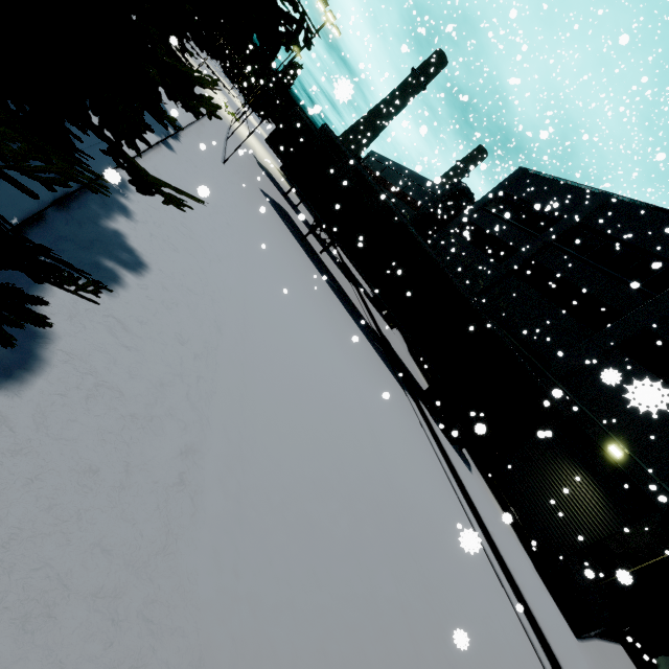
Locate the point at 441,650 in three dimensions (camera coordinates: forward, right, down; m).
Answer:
(4.48, 1.44, 4.24)

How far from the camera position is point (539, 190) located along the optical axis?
24.4 m

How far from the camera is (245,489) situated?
3.52 m

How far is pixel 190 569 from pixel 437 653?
12.7ft

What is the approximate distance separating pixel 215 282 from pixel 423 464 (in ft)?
23.5

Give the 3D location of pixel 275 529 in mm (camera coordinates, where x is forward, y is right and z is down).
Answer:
(3512, -620, 2047)

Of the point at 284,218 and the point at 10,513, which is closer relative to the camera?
the point at 10,513

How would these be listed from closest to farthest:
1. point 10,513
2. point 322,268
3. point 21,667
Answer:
point 21,667
point 10,513
point 322,268

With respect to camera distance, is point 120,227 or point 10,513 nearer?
point 10,513

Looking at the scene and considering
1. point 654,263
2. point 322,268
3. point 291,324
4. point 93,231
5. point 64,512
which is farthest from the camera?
point 322,268

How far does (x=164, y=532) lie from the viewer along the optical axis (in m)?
2.51

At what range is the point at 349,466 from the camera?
18.7 ft

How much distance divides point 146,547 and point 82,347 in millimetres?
1717

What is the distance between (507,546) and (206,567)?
10.2 metres

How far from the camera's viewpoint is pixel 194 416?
352cm

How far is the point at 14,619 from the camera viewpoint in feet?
5.43

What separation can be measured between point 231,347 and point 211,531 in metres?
2.68

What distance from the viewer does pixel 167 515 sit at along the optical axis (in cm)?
262

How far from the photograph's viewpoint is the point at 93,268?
142 inches

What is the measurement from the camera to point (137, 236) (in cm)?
471

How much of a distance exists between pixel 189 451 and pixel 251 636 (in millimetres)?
1559

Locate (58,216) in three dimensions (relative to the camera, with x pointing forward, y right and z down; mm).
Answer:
(3691, -3051, -1298)

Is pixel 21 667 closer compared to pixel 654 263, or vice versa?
pixel 21 667
